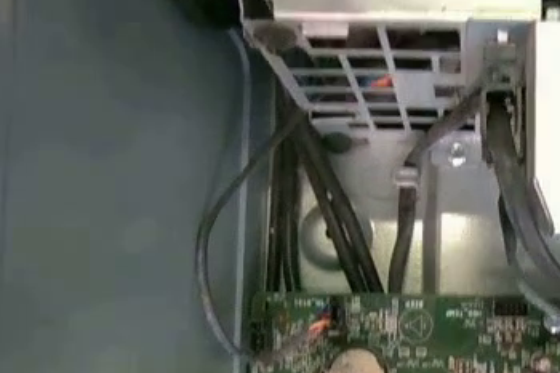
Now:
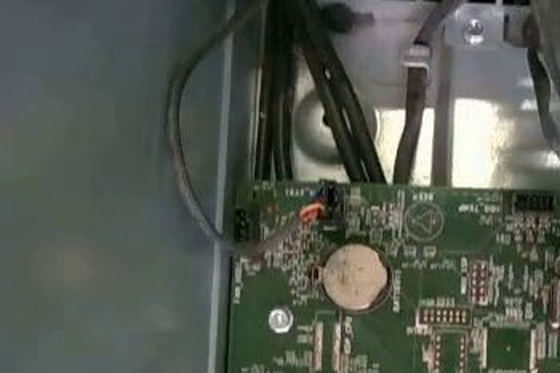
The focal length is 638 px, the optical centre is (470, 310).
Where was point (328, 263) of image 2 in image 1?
[333, 366]
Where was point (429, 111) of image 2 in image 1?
[419, 222]
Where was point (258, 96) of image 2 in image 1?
[268, 213]
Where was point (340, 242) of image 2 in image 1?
[342, 346]
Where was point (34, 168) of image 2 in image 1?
[102, 343]
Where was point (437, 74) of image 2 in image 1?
[425, 188]
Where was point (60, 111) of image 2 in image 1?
[119, 290]
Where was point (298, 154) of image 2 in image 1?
[304, 262]
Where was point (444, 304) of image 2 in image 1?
out of view
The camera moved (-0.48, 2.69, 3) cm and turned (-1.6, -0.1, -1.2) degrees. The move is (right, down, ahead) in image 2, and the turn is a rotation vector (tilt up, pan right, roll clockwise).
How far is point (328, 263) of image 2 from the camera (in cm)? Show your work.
Match in image 1: (333, 366)
Lens distortion: small
Without the rotation = (333, 366) rotated by (1.6, 0.1, 1.2) degrees = (333, 345)
Parallax in y = 345 − 263 = 82 px
Pixels from centre = 345 − 310 = 35 px
Depth = (focal length × move down − pixels from centre × move ahead) ÷ parallax = (638 × 2.69 − 35 × 3) ÷ 82 = (1716.22 − 105) ÷ 82 = 1611.22 ÷ 82 = 19.6 cm
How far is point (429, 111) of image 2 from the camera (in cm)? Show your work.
Match in image 1: (419, 222)
Lens distortion: small
Without the rotation = (419, 222) rotated by (1.6, 0.1, 1.2) degrees = (422, 203)
Parallax in y = 203 − 111 = 92 px
Pixels from centre = 203 − 310 = -107 px
Depth = (focal length × move down − pixels from centre × move ahead) ÷ parallax = (638 × 2.69 − (-107) × 3) ÷ 92 = (1716.22 − (-321)) ÷ 92 = 2037.22 ÷ 92 = 22.1 cm
